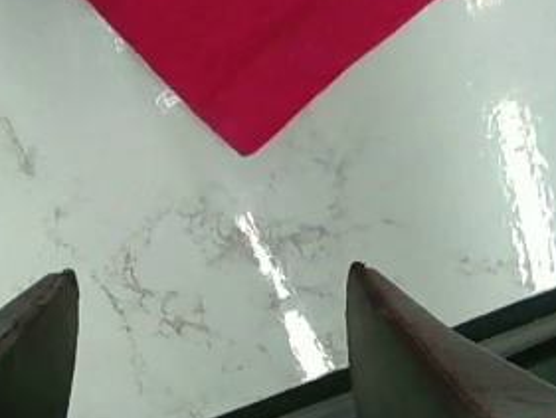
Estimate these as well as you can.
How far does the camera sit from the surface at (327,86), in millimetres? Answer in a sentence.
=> From where the picture was taken, the surface at (327,86) is about 228 mm away.
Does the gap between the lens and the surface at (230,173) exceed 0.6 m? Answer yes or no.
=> No.
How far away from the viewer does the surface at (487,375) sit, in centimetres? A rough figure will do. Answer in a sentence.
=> The surface at (487,375) has a depth from the camera of 9 cm.
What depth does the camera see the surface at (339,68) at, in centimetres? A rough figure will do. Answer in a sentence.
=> The range from the camera to the surface at (339,68) is 22 cm.
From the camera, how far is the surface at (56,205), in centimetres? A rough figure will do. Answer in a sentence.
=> The distance between the lens and the surface at (56,205) is 24 cm.
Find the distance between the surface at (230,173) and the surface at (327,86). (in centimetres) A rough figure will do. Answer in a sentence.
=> The direct distance between the surface at (230,173) and the surface at (327,86) works out to 4 cm.
